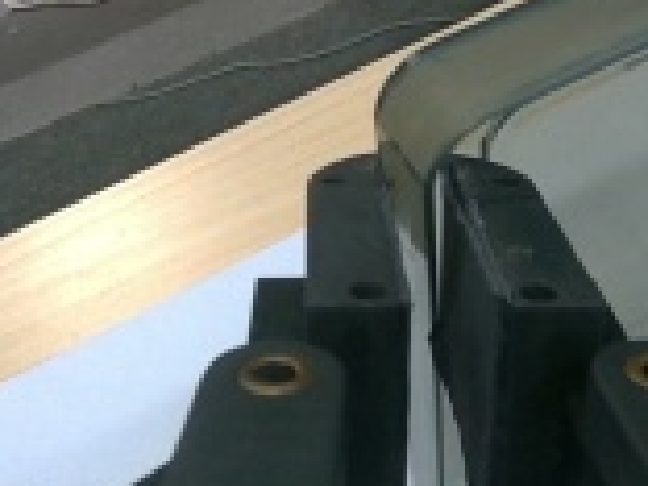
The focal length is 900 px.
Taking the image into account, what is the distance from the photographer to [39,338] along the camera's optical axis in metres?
0.336

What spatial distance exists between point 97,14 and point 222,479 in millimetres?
1901

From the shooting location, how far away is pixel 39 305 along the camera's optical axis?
0.348 metres

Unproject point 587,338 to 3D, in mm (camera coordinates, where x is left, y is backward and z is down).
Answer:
(-23, -77, 8)

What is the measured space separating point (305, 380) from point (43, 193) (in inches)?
57.37

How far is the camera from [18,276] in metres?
0.361

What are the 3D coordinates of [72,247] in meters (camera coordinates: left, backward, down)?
(0.101, -0.367, 0.001)

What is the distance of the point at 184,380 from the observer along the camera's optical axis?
0.284 meters

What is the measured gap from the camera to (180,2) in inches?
71.47

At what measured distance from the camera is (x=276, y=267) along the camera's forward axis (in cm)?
30.6

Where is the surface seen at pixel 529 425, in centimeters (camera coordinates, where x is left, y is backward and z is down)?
(-1.8, -8.1, 1.6)

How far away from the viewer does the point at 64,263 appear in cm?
36.2

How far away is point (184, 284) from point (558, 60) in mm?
264

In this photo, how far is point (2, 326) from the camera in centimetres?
34.4

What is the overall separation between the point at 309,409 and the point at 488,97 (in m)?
0.041

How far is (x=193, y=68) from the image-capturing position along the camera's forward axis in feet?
5.366
